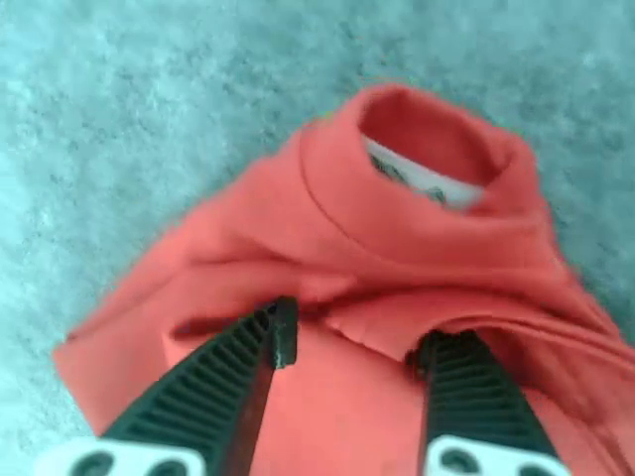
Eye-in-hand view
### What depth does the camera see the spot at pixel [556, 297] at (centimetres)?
It's about 10.3 cm away.

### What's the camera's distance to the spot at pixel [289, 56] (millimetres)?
Somewhere near 132 mm.

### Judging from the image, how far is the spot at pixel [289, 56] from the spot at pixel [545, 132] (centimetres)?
It comes to 7.5 cm.

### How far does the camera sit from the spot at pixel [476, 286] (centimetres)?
Somewhere near 10.6 cm.

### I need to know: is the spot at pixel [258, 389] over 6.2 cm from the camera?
Yes

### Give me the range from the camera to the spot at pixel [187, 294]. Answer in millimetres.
132 mm or so.

